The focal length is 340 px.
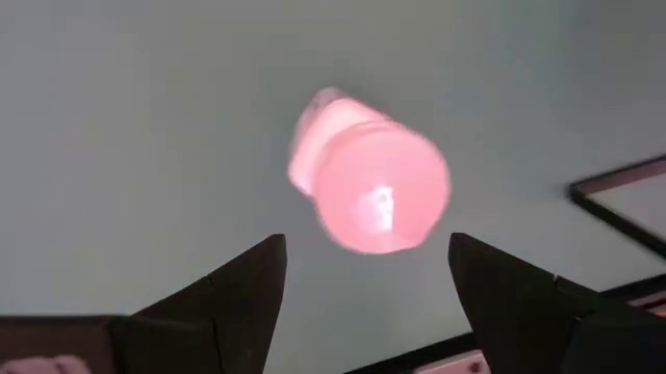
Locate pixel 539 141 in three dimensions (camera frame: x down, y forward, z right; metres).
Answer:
(-0.029, 0.205, 0.125)

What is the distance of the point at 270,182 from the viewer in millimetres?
188

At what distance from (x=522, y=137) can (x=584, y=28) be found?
0.063m

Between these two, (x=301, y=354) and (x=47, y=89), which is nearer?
(x=47, y=89)

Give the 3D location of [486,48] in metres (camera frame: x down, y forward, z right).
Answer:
(-0.074, 0.175, 0.080)

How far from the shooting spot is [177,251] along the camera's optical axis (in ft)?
0.646

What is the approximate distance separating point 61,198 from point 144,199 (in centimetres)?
4.0

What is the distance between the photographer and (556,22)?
17.5 cm

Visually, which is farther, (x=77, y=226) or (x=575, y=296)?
(x=77, y=226)

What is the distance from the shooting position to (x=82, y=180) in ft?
0.561

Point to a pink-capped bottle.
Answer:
(369, 187)

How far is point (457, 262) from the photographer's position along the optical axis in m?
0.099

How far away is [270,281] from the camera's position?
0.086 m

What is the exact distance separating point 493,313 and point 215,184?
0.490 ft

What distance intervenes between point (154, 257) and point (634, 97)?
0.303 m

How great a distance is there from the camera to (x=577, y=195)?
8.77 inches

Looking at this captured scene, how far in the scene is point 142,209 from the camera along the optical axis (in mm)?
183

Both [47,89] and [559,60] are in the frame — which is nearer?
[47,89]
